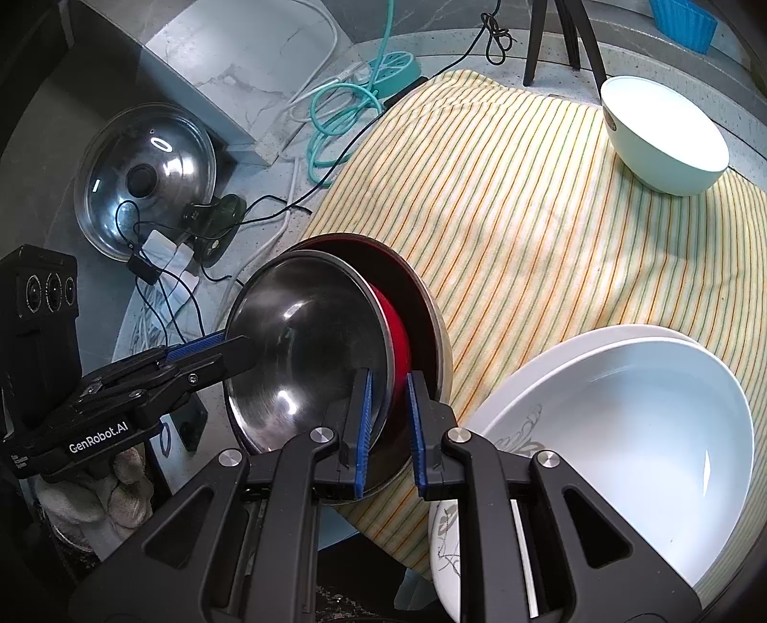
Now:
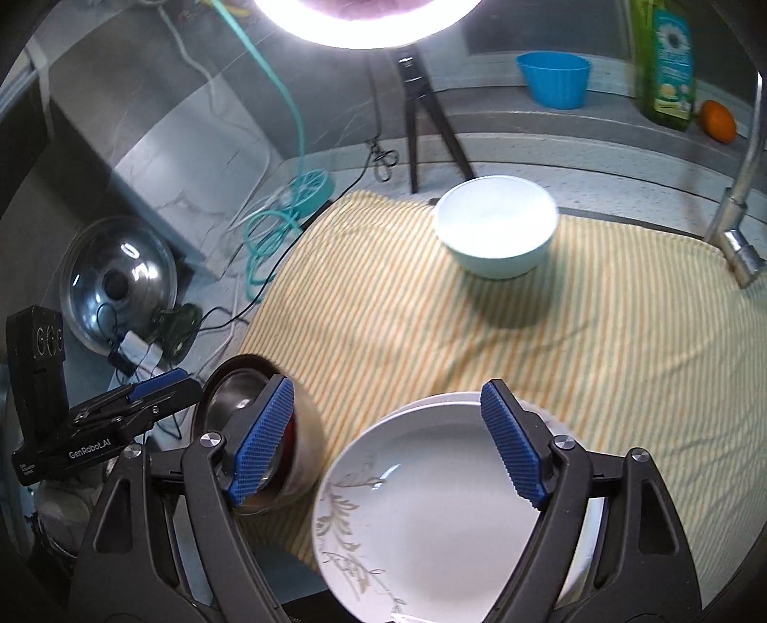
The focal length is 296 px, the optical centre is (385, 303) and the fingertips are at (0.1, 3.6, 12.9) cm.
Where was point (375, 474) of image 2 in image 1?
[536, 435]
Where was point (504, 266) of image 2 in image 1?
[683, 176]
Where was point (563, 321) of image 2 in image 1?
[721, 264]
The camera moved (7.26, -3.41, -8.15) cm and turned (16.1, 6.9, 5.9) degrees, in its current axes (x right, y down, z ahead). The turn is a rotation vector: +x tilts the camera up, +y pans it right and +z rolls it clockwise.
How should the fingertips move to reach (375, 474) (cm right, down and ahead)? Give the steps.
Same point in image 1: (536, 435)
Lens distortion: too large to triangulate
Estimated depth ~ 18.6 cm
Right of the camera ~ -0.7 cm
Down from the camera ~ 12.2 cm
From the fingertips = (right, down, depth) - fingertips = (-0.7, 12.2, 18.6) - (0.1, 3.6, 12.9) = (-0.8, 8.6, 5.7) cm
If I closed now, would that point be between the fingertips? no
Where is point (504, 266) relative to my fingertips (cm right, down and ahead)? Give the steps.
Same point in image 1: (683, 176)
Lens distortion: too large to triangulate
Estimated depth ~ 21.3 cm
Right of the camera ~ 9.2 cm
Down from the camera ~ -2.9 cm
From the fingertips = (right, down, depth) - fingertips = (9.2, -2.9, 21.3) - (0.1, 3.6, 12.9) = (9.1, -6.5, 8.4) cm
If I closed now, would that point be between the fingertips? no
